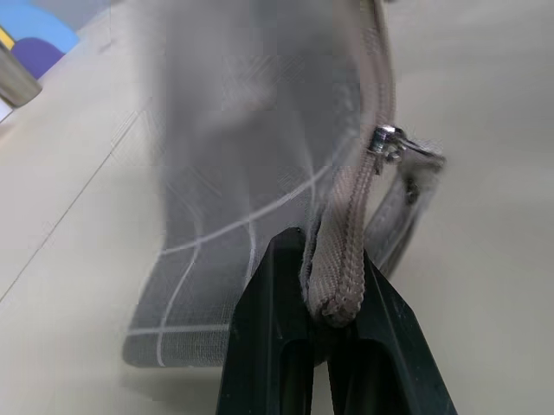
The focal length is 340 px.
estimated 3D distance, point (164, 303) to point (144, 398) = 3.5 cm.
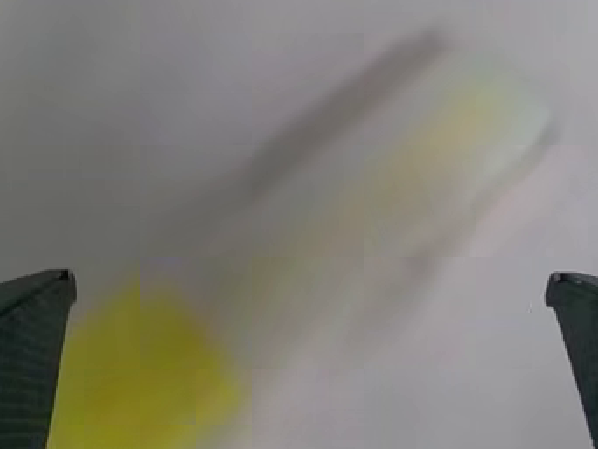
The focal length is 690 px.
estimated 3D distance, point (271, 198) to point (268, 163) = 0.8 cm.
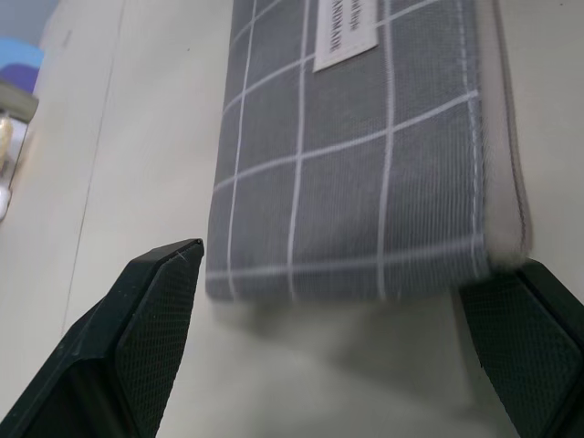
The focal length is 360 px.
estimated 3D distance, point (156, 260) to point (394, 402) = 7.2 cm.
